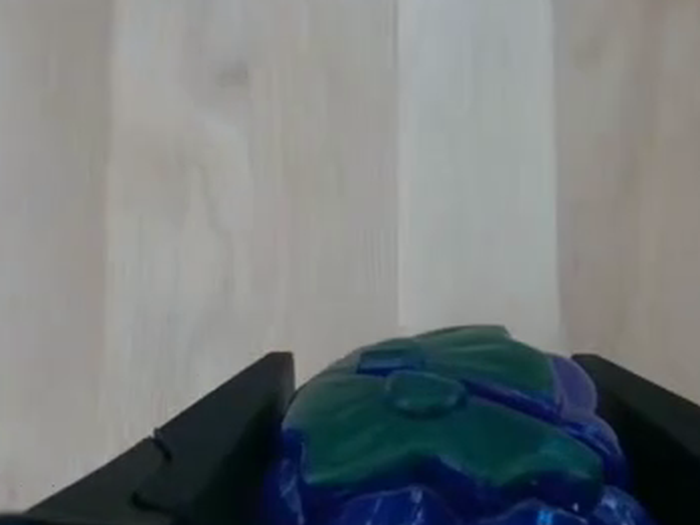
[INFO] the spot at pixel 463,196 observed depth: 18.9 centimeters
[INFO] Euclidean distance the spot at pixel 463,196 to the spot at pixel 212,441: 13.1 centimeters
[INFO] the spot at pixel 246,59/the spot at pixel 435,355 farther from lens: the spot at pixel 246,59
[INFO] the spot at pixel 491,69 distance from viewpoint: 19.1 centimeters
